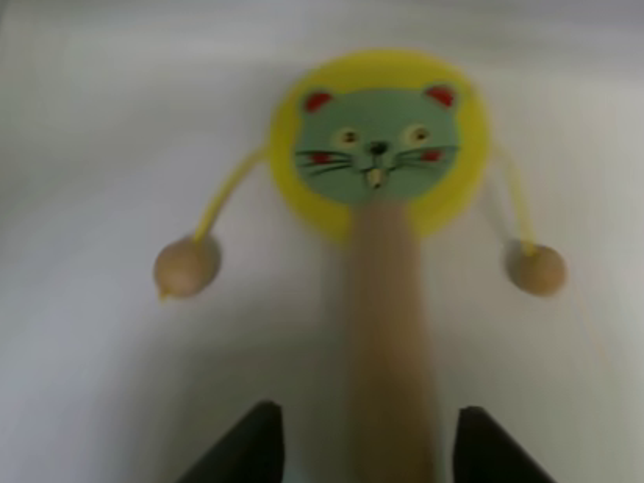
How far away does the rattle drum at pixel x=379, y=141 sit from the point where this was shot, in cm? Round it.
Maybe 12 centimetres.

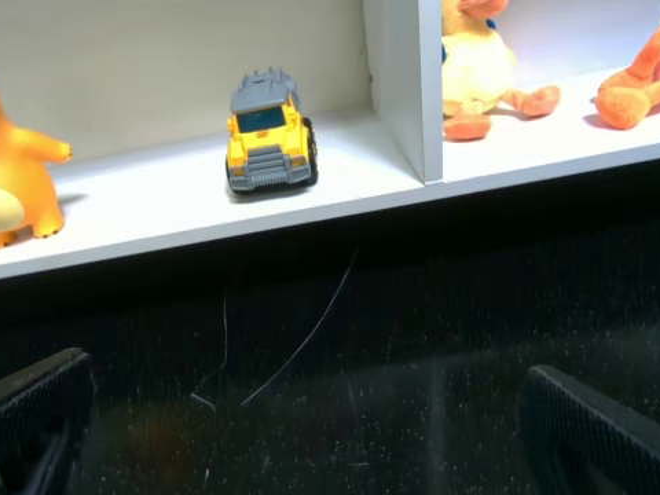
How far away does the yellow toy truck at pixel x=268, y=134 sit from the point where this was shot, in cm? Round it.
Maybe 30 centimetres.

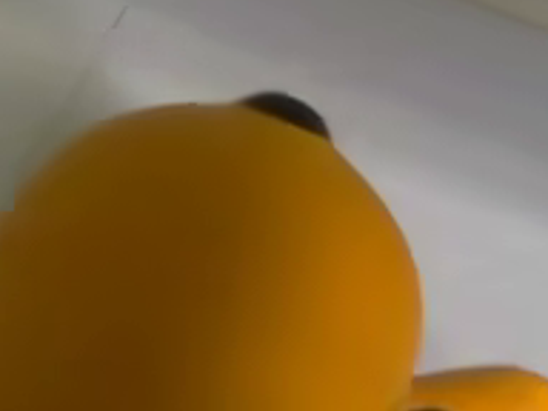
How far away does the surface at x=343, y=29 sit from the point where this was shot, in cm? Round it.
Maybe 25 centimetres.

